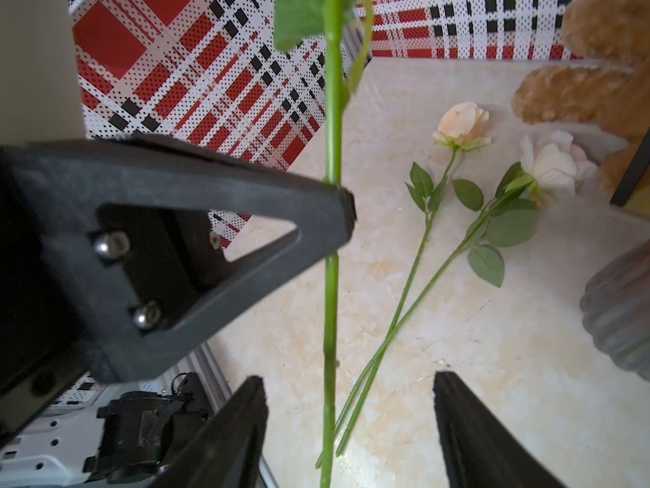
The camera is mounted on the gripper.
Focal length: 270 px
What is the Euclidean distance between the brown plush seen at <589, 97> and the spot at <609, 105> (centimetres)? 2.1 cm.
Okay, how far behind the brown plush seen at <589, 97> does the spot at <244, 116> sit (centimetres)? 33.8 cm.
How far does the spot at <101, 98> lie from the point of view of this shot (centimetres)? 47.0 cm.
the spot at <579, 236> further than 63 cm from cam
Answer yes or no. No.
